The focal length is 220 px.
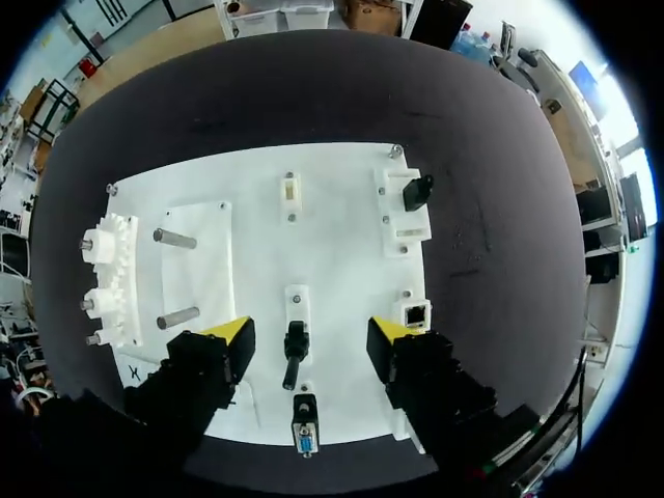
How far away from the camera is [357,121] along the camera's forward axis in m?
0.175

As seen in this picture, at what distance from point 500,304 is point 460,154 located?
15.8 cm

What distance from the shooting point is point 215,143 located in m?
0.167

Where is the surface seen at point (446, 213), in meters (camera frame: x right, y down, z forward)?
(0.109, -0.025, 0.167)

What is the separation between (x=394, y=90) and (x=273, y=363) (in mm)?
277

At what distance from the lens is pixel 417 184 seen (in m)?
0.111

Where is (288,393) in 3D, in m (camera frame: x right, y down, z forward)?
(-0.023, 0.115, 0.136)

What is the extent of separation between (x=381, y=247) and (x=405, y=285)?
0.033m

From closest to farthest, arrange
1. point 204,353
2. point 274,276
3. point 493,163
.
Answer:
point 204,353 < point 274,276 < point 493,163

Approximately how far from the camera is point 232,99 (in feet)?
0.573

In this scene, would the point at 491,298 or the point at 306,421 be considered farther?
the point at 491,298

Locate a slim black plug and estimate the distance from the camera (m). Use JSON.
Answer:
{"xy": [296, 348], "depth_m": 0.106}

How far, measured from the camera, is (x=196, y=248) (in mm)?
142

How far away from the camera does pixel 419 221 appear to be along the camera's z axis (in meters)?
0.135

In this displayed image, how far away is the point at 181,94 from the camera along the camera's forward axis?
0.175 meters

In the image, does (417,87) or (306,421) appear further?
(417,87)

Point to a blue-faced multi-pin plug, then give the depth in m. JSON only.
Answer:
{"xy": [303, 427], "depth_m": 0.094}

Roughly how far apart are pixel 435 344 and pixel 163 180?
22.4 centimetres

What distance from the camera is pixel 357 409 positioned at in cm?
13.7
